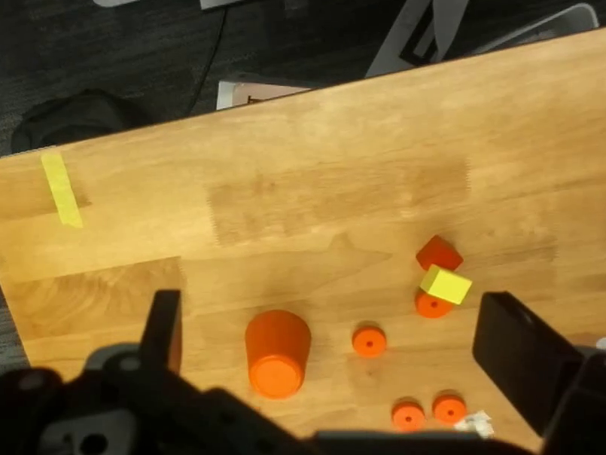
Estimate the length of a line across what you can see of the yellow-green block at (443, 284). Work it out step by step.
Actual size ≈ 4.2 cm
Edge pixels: (425, 275), (465, 295)
Apparent size = √((465 − 425)² + (295 − 275)²) = 45 px
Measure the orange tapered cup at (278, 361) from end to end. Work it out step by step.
Actual size ≈ 10.0 cm
Edge pixels: (278, 310), (278, 398)
Apparent size = 398 − 310 = 88 px
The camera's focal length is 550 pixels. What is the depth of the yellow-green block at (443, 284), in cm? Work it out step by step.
Depth = focal length × actual size ÷ apparent size = 550 × 4.2 ÷ 45 = 51.3 cm
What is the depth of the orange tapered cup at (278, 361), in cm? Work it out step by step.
Depth = focal length × actual size ÷ apparent size = 550 × 10.0 ÷ 88 = 62.5 cm
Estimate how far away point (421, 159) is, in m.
0.563
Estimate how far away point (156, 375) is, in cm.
11.2
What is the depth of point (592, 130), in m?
0.534
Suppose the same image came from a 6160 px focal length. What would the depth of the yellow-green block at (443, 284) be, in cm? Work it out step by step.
Depth = focal length × actual size ÷ apparent size = 6160 × 4.2 ÷ 45 = 574.9 cm
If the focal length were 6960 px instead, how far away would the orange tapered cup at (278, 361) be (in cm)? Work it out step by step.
Depth = focal length × actual size ÷ apparent size = 6960 × 10.0 ÷ 88 = 790.9 cm
